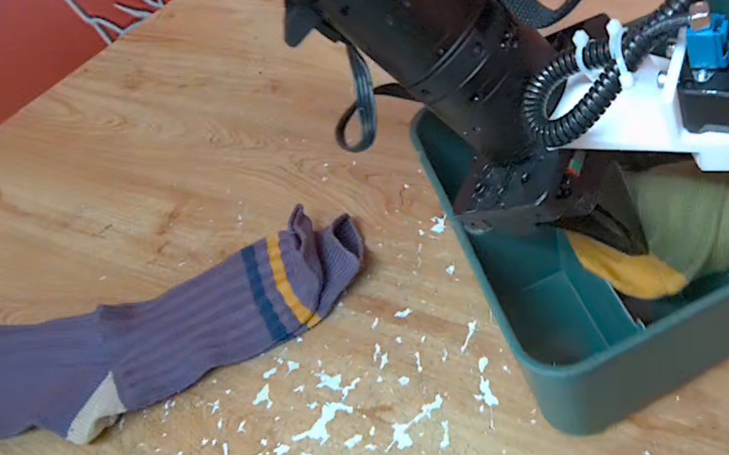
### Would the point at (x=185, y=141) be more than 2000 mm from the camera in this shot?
Nope

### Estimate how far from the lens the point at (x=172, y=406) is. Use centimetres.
47 cm

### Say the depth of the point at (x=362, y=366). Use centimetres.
43 cm

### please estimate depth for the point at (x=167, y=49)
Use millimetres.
841 mm

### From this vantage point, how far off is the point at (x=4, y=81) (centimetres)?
87 cm

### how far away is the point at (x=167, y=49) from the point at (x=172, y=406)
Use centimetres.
50 cm

